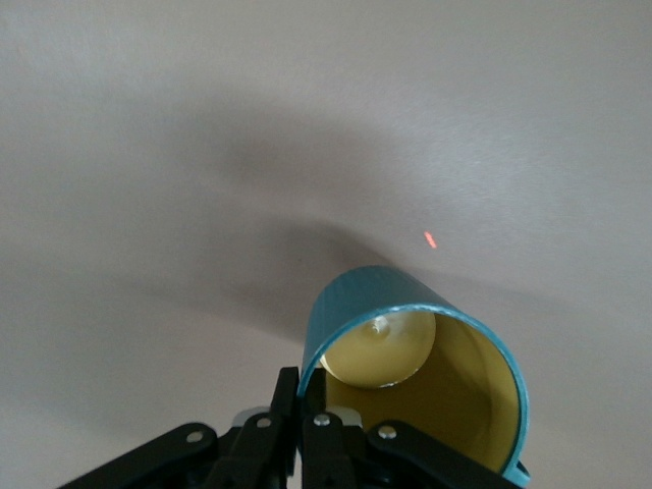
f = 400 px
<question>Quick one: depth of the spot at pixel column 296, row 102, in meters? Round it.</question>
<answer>Approx. 0.23 meters</answer>
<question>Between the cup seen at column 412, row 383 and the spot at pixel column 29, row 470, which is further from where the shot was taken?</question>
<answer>The spot at pixel column 29, row 470</answer>
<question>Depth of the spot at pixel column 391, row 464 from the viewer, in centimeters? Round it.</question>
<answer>Approx. 10 centimeters</answer>
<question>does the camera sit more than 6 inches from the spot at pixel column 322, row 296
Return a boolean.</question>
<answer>True</answer>
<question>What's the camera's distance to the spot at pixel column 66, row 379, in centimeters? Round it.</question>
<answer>Approx. 28 centimeters</answer>
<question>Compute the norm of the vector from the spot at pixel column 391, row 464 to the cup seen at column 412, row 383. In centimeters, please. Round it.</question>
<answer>Approx. 12 centimeters</answer>
